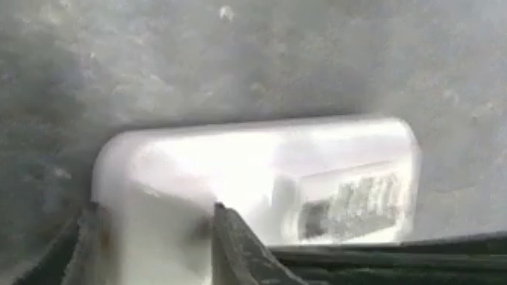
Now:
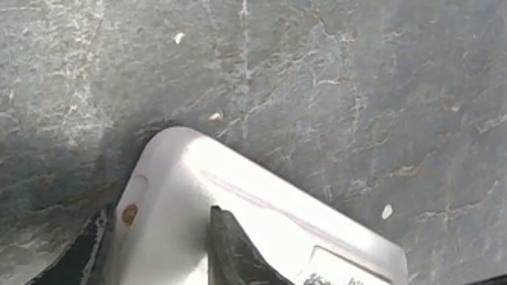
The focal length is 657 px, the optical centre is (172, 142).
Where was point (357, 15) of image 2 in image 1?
[365, 0]
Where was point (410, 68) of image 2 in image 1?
[410, 53]
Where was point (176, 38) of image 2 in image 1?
[222, 11]
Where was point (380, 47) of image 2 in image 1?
[384, 31]
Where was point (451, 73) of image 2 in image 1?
[444, 59]
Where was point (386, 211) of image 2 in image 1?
hidden
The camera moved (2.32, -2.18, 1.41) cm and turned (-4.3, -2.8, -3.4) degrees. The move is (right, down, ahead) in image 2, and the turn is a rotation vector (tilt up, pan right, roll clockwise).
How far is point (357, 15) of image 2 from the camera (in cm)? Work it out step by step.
Match in image 1: (365, 0)
Lens distortion: small
Corrected for the turn = (365, 0) rotated by (4.3, 2.8, 3.4) degrees = (414, -42)
Parallax in x = 414 − 357 = 57 px
Pixels from centre = 414 − 172 = 242 px
Depth = (focal length × move right − pixels from centre × move ahead) / parallax = (657 × 2.32 − 242 × 1.41) / 57 = (1524.24 − 341.22) / 57 = 1183.02 / 57 = 20.8 cm
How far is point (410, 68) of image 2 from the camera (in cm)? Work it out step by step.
Match in image 1: (410, 53)
Lens distortion: small
Corrected for the turn = (410, 53) rotated by (4.3, 2.8, 3.4) degrees = (457, 16)
Parallax in y = 16 − 68 = -52 px
Pixels from centre = 16 − 142 = -126 px
Depth = (focal length × move down − pixels from centre × move ahead) / parallax = (657 × (-2.18) − (-126) × 1.41) / (-52) = (-1432.26 − (-177.66)) / (-52) = -1254.6 / (-52) = 24.1 cm
